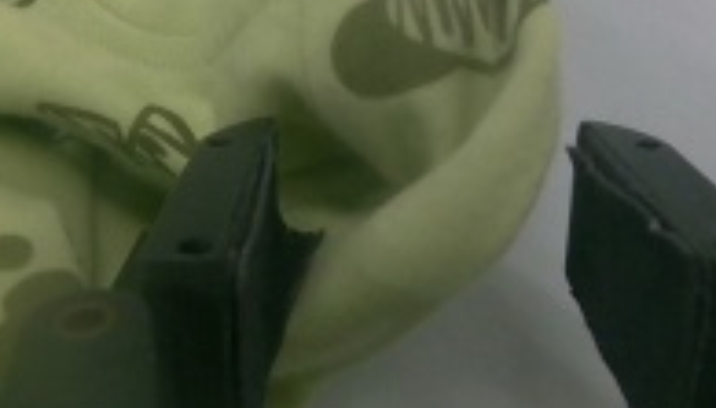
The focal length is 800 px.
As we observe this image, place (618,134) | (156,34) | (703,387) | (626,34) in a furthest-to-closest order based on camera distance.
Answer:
(626,34), (156,34), (618,134), (703,387)

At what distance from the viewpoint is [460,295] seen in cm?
13.6

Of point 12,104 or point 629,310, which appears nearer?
point 629,310

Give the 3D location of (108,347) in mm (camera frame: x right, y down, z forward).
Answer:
(-20, 11, 65)

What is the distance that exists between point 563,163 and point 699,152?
0.080ft

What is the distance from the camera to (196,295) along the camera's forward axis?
71 millimetres

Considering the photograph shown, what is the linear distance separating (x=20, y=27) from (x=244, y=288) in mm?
66

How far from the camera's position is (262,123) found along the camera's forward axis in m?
0.095

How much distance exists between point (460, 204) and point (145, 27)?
5.9cm

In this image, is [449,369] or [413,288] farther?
[449,369]

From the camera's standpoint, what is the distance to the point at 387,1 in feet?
0.303

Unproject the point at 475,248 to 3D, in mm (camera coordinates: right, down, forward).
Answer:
(13, 5, 88)

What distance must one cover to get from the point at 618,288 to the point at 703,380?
0.048 feet

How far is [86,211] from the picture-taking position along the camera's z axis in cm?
11.6

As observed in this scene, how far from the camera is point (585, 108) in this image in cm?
14.8

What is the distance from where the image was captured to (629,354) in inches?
3.37

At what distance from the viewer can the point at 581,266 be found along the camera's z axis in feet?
0.310

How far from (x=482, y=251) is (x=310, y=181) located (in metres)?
0.030

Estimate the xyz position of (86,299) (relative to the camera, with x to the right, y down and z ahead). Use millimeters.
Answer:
(-24, 8, 70)

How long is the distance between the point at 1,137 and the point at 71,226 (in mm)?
19

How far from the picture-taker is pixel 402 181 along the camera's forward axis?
98mm

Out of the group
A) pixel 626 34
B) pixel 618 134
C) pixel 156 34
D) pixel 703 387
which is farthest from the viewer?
pixel 626 34

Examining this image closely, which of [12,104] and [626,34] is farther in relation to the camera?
[626,34]
